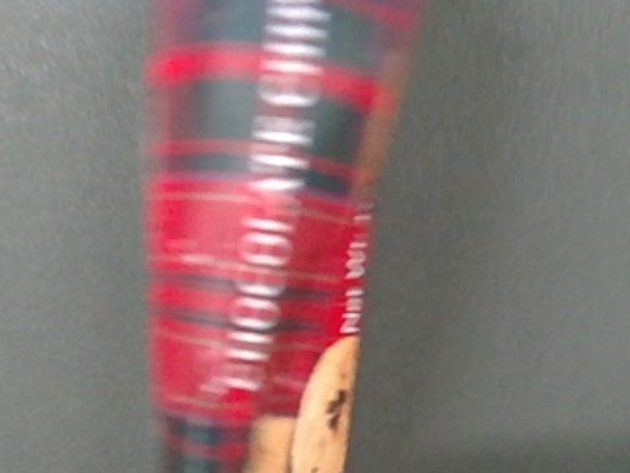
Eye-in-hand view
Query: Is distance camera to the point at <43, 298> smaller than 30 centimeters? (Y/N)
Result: Y
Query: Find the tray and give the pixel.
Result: Tray not visible
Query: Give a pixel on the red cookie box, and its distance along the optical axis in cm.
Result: <269, 226>, 11.4 centimeters
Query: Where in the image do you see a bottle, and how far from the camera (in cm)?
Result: No bottle visible
